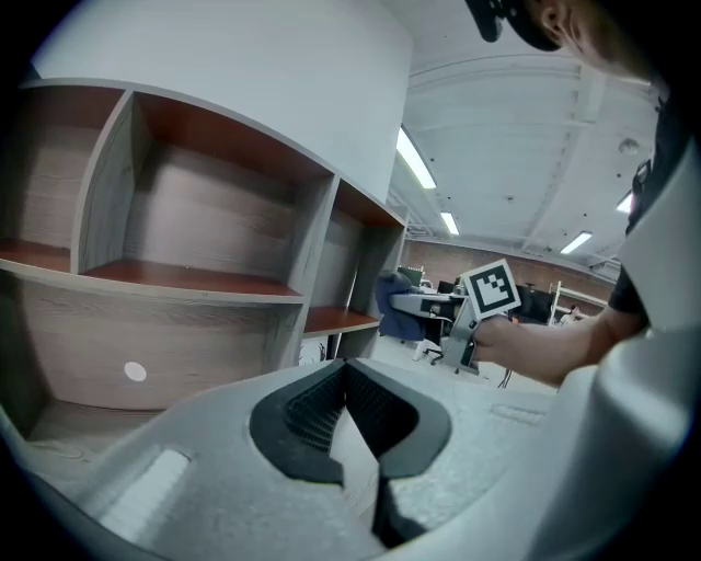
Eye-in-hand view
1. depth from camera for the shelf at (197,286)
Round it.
0.16 metres
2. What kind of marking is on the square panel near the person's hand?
A black-and-white square marker pattern
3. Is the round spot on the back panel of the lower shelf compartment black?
No, it's white
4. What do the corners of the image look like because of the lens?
The corners are dark, as the wide-angle lens gives a rounded view.
